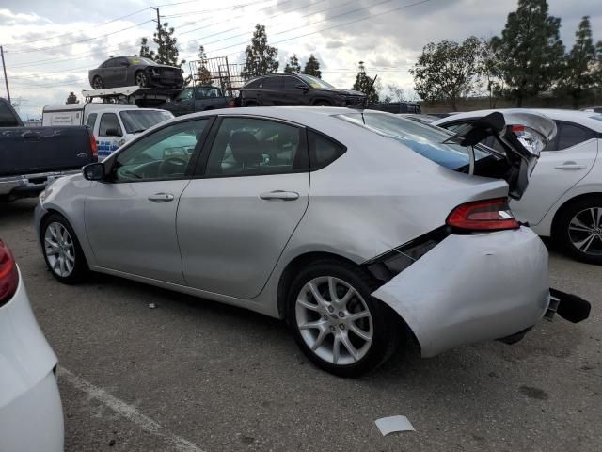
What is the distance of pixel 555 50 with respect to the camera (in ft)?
125

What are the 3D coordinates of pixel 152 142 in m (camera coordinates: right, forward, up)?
(-1.18, 3.91, 0.66)

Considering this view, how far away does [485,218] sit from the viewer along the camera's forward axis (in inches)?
101

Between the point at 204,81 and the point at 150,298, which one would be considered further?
the point at 204,81

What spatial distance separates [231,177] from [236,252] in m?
0.51

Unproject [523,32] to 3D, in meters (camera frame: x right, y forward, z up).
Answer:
(17.50, 38.75, 15.21)

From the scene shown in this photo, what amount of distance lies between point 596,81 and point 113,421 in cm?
4372

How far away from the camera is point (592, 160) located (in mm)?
4957

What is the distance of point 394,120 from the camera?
143 inches

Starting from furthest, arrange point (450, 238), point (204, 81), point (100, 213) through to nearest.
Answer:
point (204, 81) > point (100, 213) > point (450, 238)

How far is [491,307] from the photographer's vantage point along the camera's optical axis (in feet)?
8.16

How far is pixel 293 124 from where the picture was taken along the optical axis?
316cm

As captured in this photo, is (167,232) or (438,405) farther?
(167,232)

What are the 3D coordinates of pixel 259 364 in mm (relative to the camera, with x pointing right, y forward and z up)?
(-265, 3113, -877)

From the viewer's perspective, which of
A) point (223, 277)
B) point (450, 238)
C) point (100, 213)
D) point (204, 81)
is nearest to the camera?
point (450, 238)

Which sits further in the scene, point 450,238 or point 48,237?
point 48,237

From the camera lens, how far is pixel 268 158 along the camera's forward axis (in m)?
3.20

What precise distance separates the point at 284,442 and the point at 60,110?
43.6 ft

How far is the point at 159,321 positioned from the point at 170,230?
2.44 ft

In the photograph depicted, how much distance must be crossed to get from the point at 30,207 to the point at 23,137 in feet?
7.67

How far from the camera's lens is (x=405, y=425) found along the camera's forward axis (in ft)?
8.19

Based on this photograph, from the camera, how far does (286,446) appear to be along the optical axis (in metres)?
2.36

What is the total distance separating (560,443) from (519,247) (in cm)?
96
